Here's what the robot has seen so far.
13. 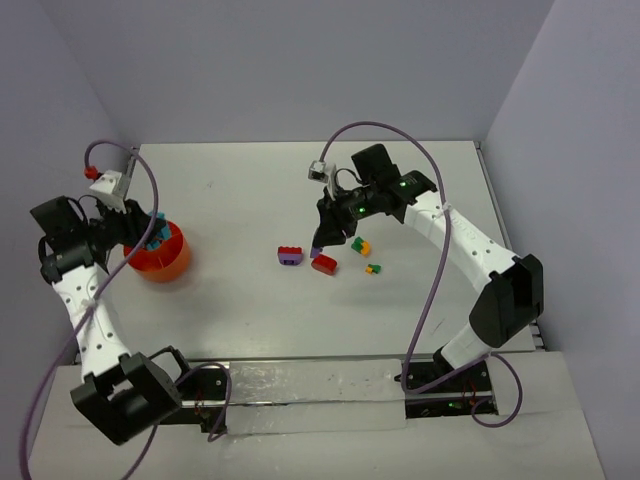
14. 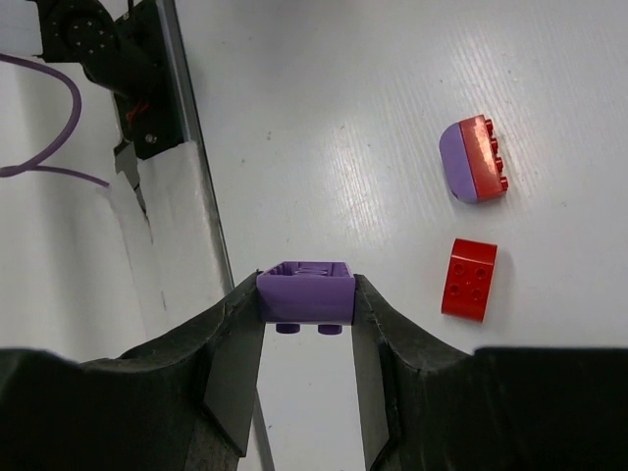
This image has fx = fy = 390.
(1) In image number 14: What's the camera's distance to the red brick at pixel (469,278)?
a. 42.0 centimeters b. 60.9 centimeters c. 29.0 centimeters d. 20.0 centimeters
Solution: c
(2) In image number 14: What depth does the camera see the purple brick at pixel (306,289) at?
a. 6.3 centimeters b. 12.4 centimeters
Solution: b
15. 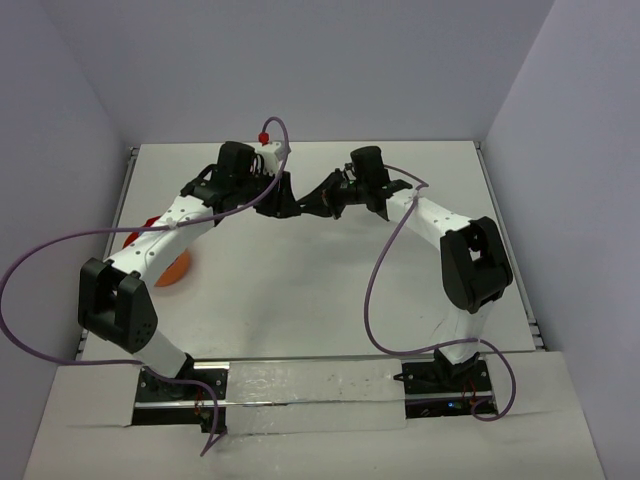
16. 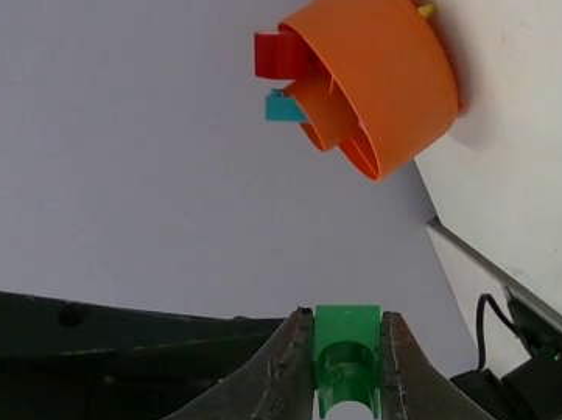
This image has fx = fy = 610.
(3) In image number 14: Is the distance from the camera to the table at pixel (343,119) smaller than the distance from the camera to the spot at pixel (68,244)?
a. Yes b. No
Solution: a
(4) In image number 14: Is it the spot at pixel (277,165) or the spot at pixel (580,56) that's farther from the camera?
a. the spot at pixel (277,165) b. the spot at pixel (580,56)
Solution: a
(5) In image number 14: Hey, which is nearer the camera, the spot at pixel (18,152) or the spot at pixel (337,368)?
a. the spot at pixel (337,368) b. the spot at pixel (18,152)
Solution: a
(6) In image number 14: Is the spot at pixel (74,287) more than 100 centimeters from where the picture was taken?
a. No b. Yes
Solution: a
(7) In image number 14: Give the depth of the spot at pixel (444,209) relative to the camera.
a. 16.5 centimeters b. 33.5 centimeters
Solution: b
